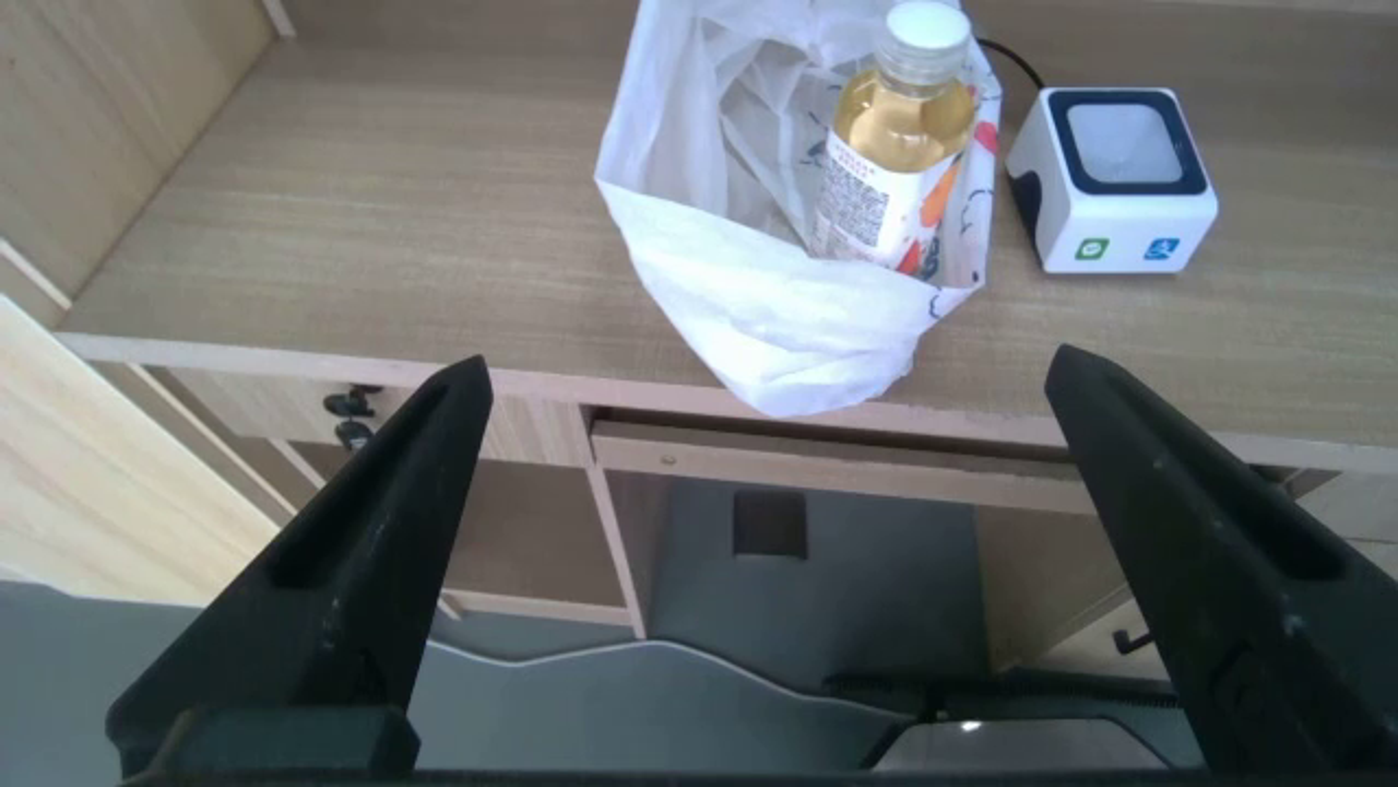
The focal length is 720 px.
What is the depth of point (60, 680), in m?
1.02
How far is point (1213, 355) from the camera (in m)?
0.45
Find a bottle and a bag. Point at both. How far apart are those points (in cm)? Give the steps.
Bottle: at (905, 112), depth ≈ 33.2 cm
Bag: at (802, 326), depth ≈ 37.9 cm
Gap in the image plane ≈ 10.3 cm
Depth gap = 37.9 - 33.2 = 4.7 cm
Straight-line distance = √(gap in the image plane² + depth gap²) = √(10.3² + 4.7²) = 11.3 cm
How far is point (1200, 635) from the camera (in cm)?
9.0
